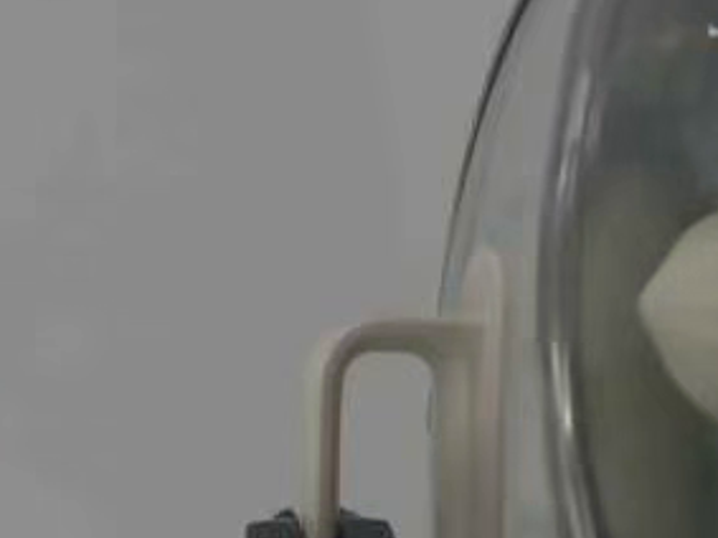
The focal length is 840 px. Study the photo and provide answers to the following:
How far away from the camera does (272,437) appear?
0.53m

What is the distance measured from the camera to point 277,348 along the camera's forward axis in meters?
0.54

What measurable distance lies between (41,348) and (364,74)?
0.27 metres

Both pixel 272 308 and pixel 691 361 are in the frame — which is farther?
pixel 272 308

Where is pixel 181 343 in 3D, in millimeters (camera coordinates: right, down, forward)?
(-116, 48, 532)

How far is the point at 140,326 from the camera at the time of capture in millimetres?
532

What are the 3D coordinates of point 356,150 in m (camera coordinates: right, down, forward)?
(-0.003, -0.075, 0.550)

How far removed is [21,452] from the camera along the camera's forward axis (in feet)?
1.69

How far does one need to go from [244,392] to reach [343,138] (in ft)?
0.57

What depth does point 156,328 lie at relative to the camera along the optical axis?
1.746 feet

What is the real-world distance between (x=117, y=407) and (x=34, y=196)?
0.487 feet

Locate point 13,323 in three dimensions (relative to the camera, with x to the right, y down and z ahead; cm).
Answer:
(-22.5, 3.5, 52.5)

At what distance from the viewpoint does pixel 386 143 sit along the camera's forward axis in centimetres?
54.9

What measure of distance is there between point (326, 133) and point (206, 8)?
0.362 feet

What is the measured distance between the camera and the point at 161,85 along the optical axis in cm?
54.5

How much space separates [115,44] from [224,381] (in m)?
0.23

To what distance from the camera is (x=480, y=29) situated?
55.9 centimetres

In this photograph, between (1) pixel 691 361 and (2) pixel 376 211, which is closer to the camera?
(1) pixel 691 361

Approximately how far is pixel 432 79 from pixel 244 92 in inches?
4.74

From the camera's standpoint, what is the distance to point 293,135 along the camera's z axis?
1.799 feet
